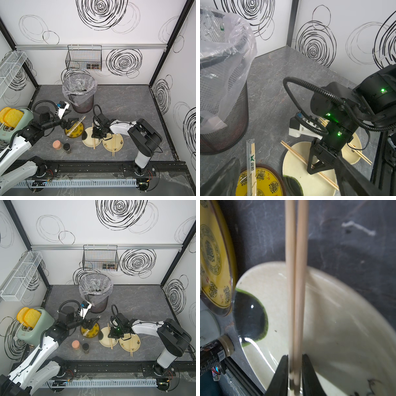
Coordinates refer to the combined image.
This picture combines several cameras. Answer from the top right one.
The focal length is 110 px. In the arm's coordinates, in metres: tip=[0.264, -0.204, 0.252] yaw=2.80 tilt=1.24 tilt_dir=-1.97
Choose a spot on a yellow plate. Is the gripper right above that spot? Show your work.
Yellow plate: at (266, 184)
Where the gripper would land: (271, 193)
Offset right in the picture ≈ -0.013 m
Offset up in the picture ≈ 0.016 m
Picture right, in the arm's axes = (cos(yaw), sin(yaw)) = (cos(2.80), sin(2.80)) = (-0.942, 0.335)
Picture up, in the arm's axes = (-sin(yaw), cos(yaw)) = (-0.335, -0.942)
Move = offset right * picture right + offset up * picture up = -0.013 * (-0.942, 0.335) + 0.016 * (-0.335, -0.942) = (0.007, -0.019) m
New position = tip + move = (0.264, -0.204) + (0.007, -0.019) = (0.271, -0.223) m
Distance to move = sqrt(0.007^2 + (-0.019)^2) = 0.02025 m
Lined up (within 0.02 m)? 0.02025 >= 0.02, so no
